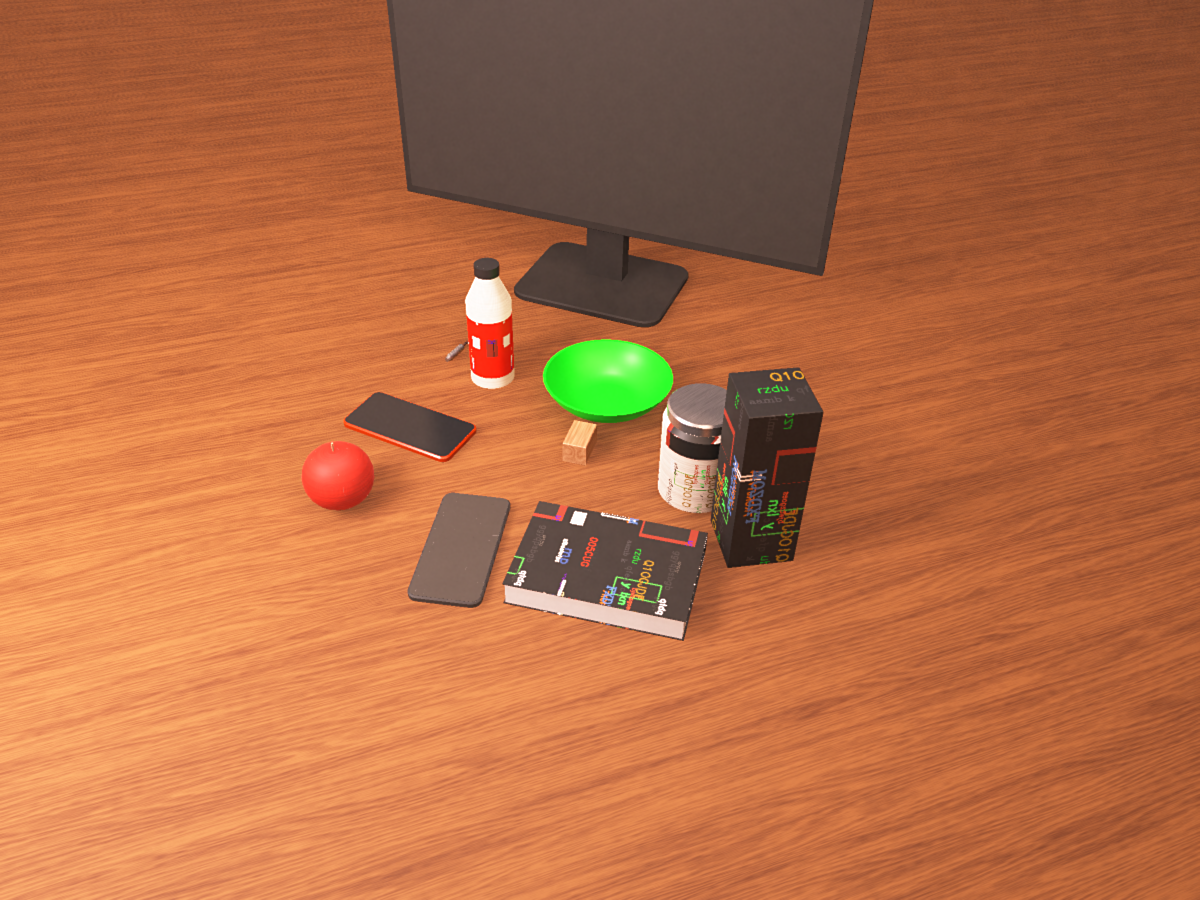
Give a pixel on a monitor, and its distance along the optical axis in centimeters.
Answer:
(634, 130), 129.4 centimeters

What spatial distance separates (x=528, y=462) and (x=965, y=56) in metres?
1.677

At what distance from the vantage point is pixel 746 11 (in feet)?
3.790

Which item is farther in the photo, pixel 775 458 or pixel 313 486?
pixel 313 486

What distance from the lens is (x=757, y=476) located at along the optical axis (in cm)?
95.7

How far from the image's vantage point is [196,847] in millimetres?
792

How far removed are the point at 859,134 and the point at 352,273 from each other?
1.011m

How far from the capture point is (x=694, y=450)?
103.4 centimetres

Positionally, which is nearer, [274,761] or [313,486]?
[274,761]

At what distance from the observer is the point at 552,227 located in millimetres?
1595

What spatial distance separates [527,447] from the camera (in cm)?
117.6

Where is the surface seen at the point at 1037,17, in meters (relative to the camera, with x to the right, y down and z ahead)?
(1.077, -1.065, 2.487)

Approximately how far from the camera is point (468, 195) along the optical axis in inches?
57.06

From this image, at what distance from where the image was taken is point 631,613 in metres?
0.956

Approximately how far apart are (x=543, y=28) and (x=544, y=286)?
0.343 metres

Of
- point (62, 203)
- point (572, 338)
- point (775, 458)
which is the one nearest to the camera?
point (775, 458)

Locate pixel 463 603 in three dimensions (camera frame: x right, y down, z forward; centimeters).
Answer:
(-13.3, 14.9, 98.2)

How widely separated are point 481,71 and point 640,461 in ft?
1.876

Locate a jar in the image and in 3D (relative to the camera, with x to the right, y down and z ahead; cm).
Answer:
(691, 446), at (9.3, -0.4, 103.2)
